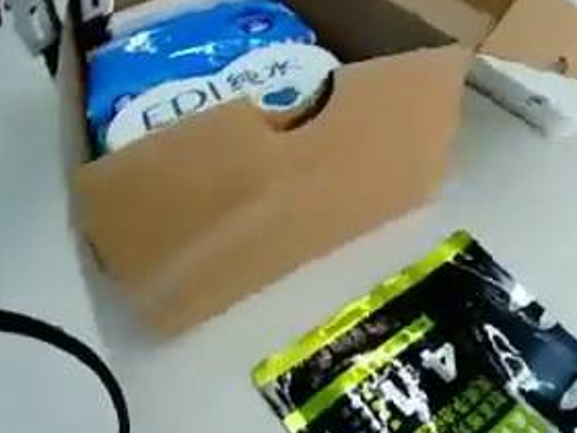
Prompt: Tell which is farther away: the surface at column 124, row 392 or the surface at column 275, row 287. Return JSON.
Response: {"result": "surface at column 275, row 287"}

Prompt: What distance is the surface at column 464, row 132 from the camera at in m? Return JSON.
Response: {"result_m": 0.256}

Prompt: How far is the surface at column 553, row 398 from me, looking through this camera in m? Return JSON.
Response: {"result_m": 0.134}

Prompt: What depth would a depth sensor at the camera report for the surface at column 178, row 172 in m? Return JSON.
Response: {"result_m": 0.134}

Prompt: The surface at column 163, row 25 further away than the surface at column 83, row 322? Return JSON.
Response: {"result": true}

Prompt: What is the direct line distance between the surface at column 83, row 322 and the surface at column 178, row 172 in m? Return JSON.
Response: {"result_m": 0.104}

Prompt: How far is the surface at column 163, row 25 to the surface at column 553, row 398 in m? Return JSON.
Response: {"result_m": 0.302}

